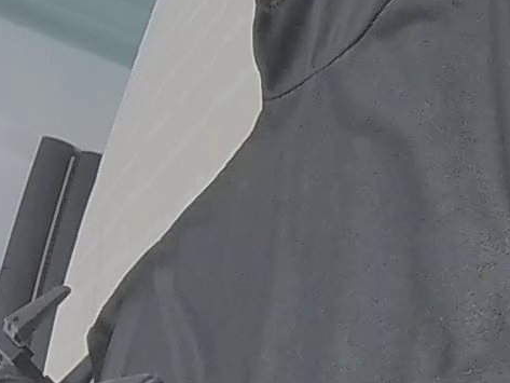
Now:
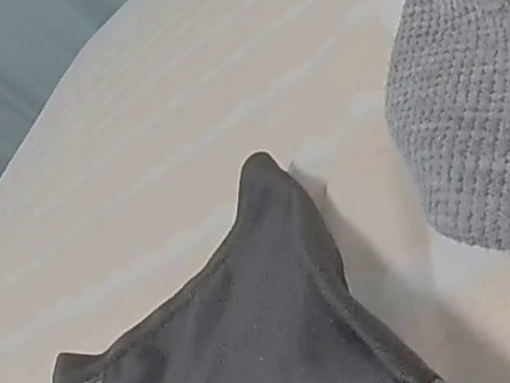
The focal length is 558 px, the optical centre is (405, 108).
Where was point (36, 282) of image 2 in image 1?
[214, 34]
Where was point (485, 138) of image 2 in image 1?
out of view
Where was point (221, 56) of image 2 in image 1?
out of view
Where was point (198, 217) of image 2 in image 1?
out of view
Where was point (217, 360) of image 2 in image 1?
out of view
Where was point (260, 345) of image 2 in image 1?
out of view
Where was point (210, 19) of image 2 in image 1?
out of view
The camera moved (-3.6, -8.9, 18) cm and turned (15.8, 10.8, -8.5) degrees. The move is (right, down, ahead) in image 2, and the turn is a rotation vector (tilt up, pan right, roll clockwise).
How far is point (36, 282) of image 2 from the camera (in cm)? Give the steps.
Same point in image 1: (214, 34)
Lens distortion: too large to triangulate
Depth by eye: about 35.2 cm
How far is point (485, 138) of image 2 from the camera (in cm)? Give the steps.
Same point in image 1: out of view, so can't triangulate
Depth by eye: about 12.4 cm
